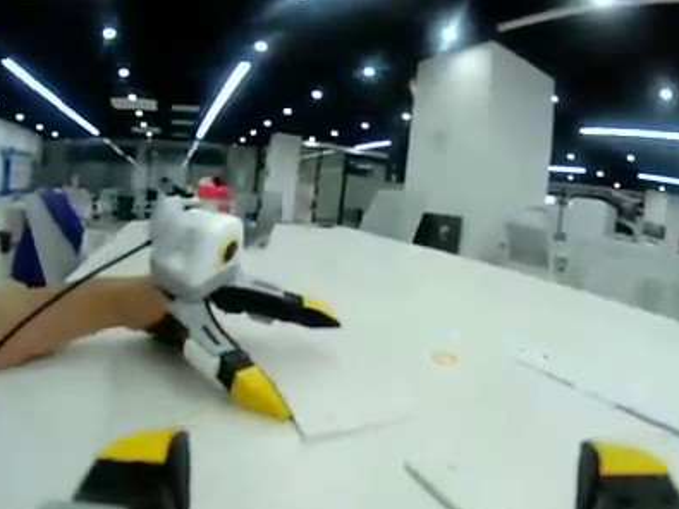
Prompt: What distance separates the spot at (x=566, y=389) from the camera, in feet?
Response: 1.0

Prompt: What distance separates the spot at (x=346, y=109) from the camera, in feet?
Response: 16.0

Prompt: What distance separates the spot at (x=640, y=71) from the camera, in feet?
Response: 7.4

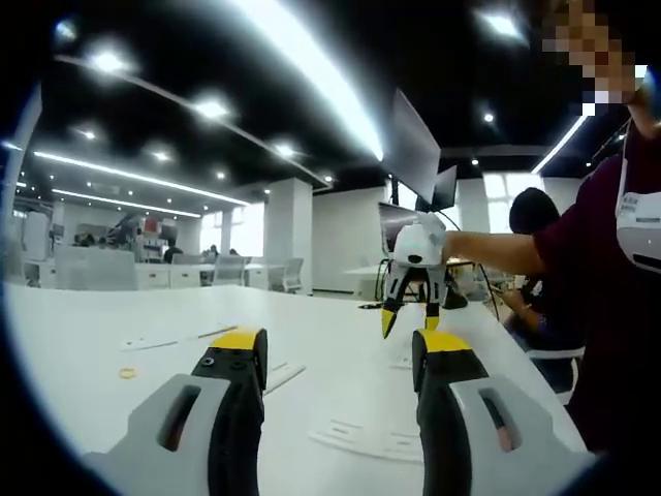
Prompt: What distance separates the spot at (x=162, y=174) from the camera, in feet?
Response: 11.7

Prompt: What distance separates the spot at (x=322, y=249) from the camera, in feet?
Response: 17.3

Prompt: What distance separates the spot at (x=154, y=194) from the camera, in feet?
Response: 13.5

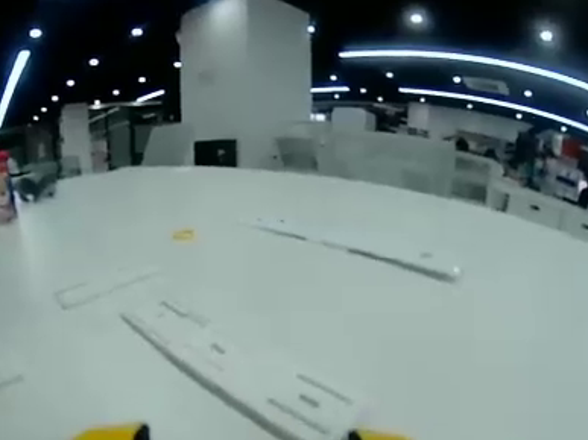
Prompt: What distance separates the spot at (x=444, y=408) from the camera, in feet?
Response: 0.4

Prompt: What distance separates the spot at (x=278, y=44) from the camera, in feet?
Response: 9.4

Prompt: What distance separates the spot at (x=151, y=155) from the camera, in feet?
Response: 5.7

